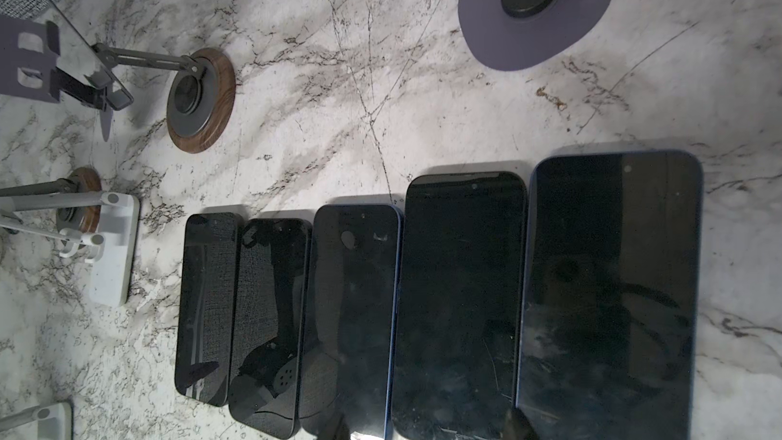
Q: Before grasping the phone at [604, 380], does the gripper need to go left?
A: No
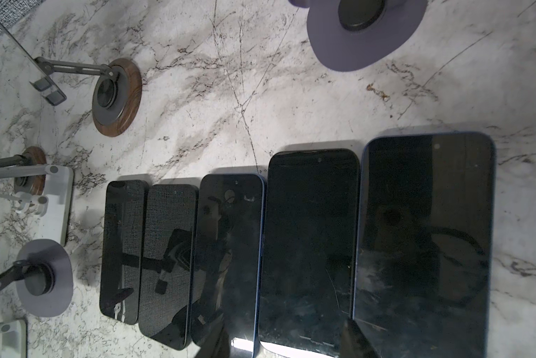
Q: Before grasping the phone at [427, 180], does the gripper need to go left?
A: No
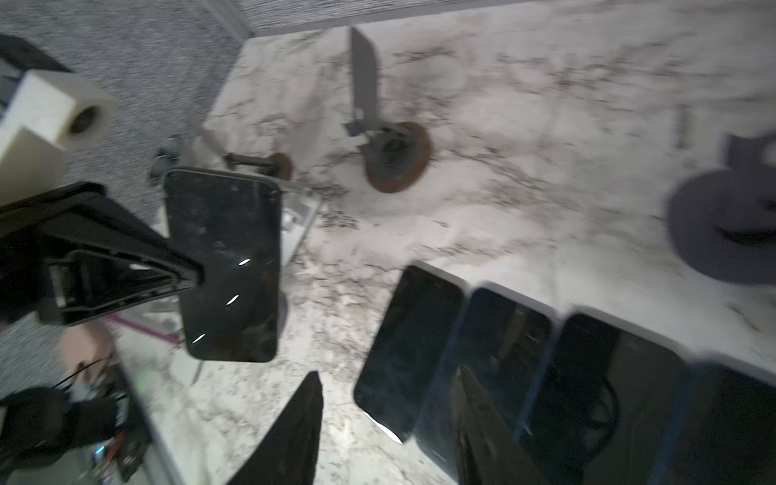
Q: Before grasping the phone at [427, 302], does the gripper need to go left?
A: No
